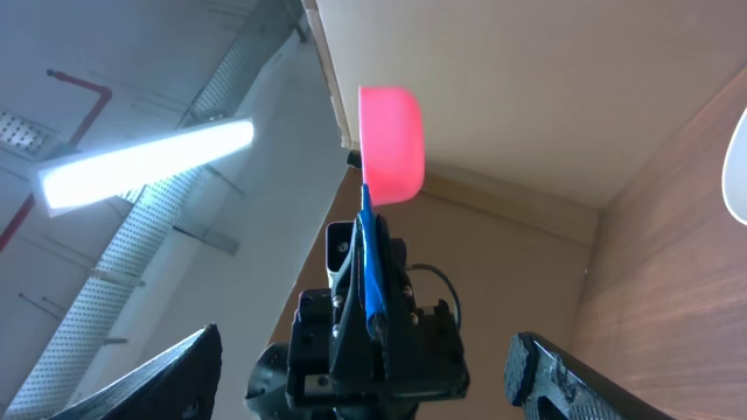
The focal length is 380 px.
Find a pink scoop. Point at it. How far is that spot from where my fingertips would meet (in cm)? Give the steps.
Where the fingertips would meet: pixel (368, 348), depth ~ 9.5 cm
Pink scoop: pixel (392, 146), depth ~ 20.4 cm
Ahead = object depth - fingertip depth = 20.4 - 9.5 = 10.9 cm
Right of the fingertips ~ 1.3 cm
Down from the fingertips ~ -6.9 cm
Distance = sqrt(ahead**2 + right**2 + down**2) = sqrt(10.9**2 + 1.3**2 + (-6.9)**2) = 13.0 cm
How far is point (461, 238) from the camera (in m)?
1.050
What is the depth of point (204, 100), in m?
2.116
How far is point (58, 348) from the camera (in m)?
1.716
